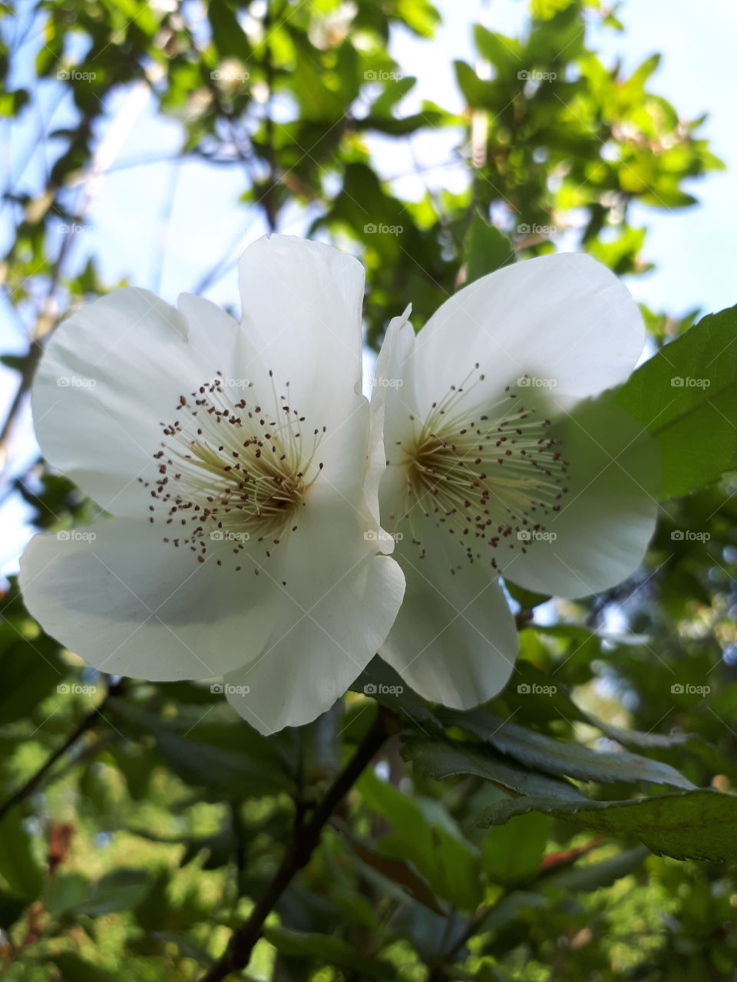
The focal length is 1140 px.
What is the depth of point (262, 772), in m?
0.173
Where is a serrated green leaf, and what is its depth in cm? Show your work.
Pixel: (562, 753)
Endpoints: (438, 714), (692, 786)
Apparent span = √((692 - 438)² + (786 - 714)²) = 264 px
True span ≈ 3.2 cm
Distance = focal length · true span / apparent span = 1140 · 3.2 / 264 = 13.8 cm
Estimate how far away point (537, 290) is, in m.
0.150
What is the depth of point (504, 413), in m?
0.162
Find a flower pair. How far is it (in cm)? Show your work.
Pixel: (335, 476)
Endpoints: (31, 545), (635, 427)
Apparent span = √((635 - 31)² + (545 - 427)²) = 615 px
True span ≈ 8.3 cm
Distance = focal length · true span / apparent span = 1140 · 8.3 / 615 = 15.4 cm
